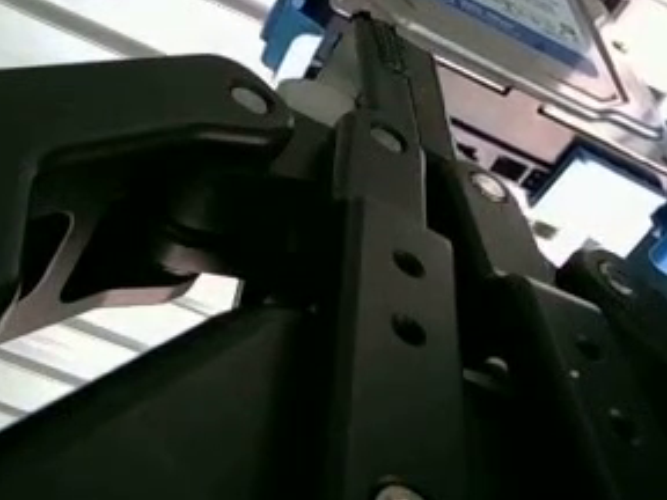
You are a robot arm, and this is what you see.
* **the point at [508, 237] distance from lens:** 12 cm.
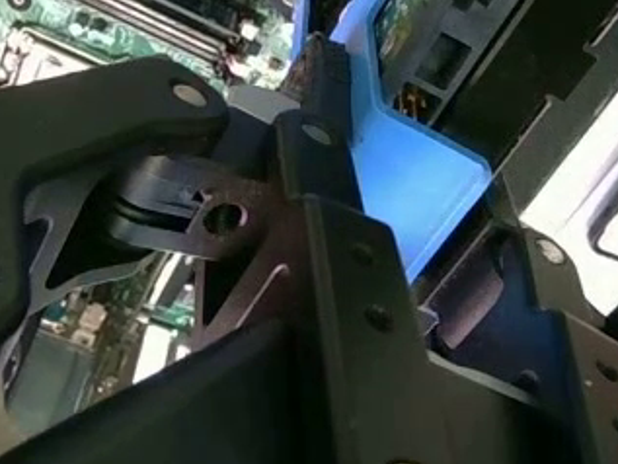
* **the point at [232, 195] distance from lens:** 11 cm.
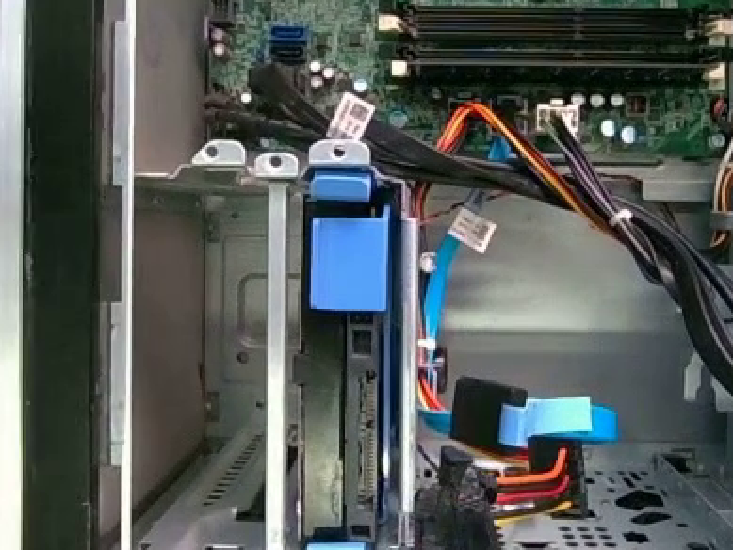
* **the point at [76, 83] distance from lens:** 20 cm.
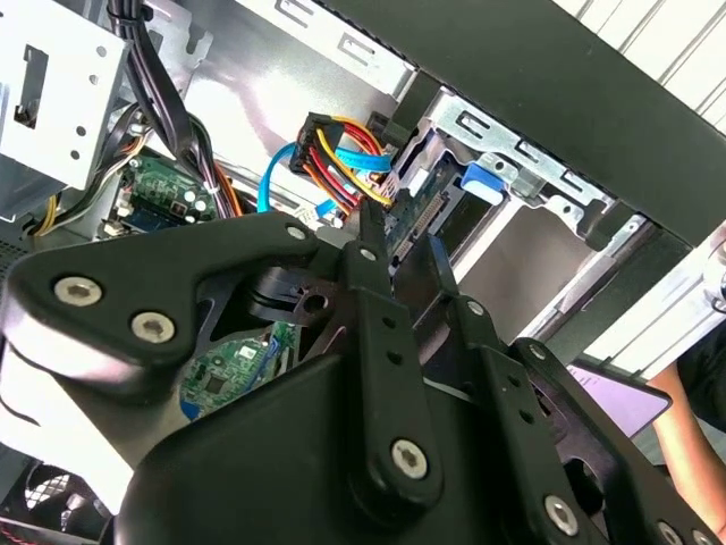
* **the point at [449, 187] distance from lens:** 18 cm.
